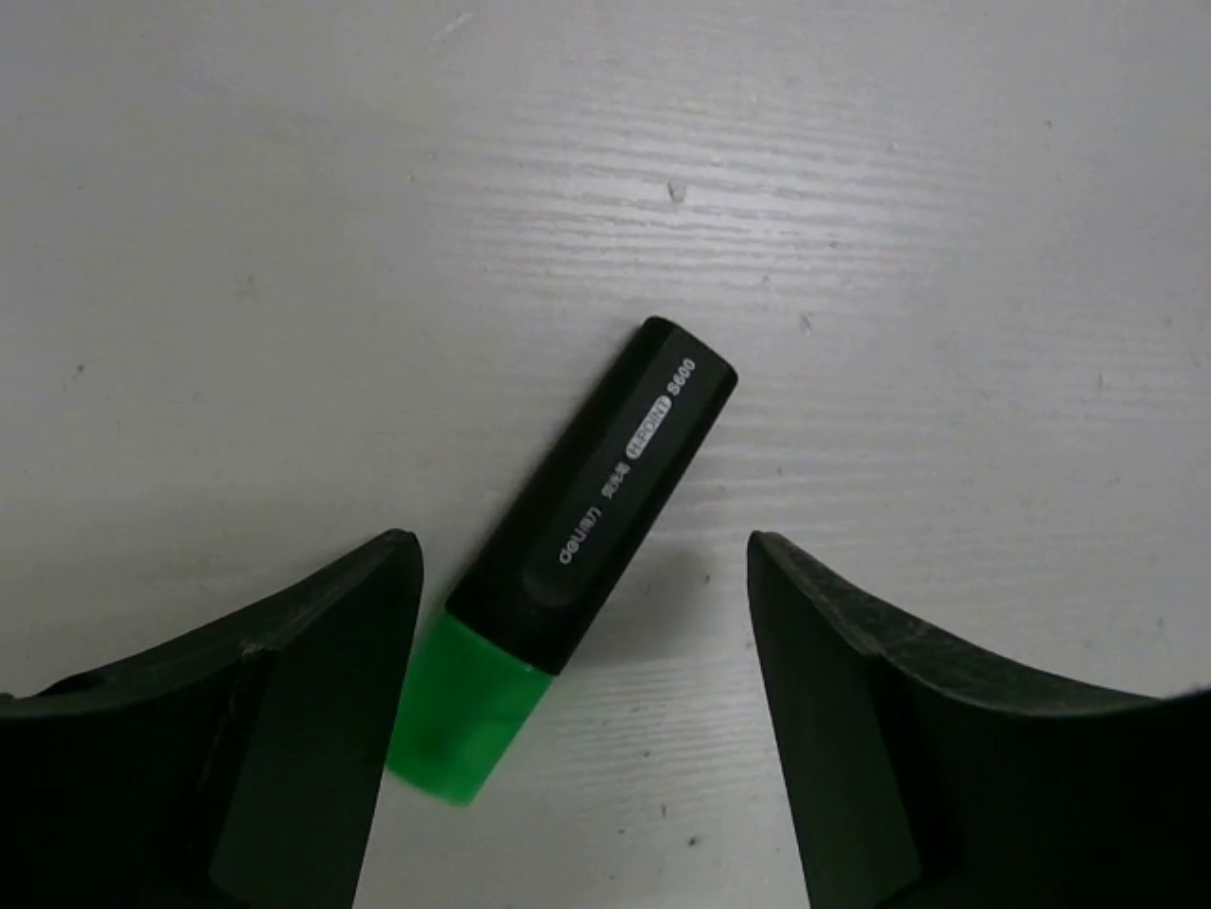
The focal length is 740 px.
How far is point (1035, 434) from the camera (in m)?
0.180
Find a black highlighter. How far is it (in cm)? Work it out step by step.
Position in the image: (602, 502)
Edge pixels: (405, 779), (702, 343)
Span in pixels = √((702 − 405)² + (779 − 343)²) = 528 px
Actual span ≈ 10.6 cm
Distance = focal length × actual span ÷ span in pixels = 740 × 10.6 ÷ 528 = 14.9 cm
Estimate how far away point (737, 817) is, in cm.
17.2
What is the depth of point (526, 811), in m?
0.161
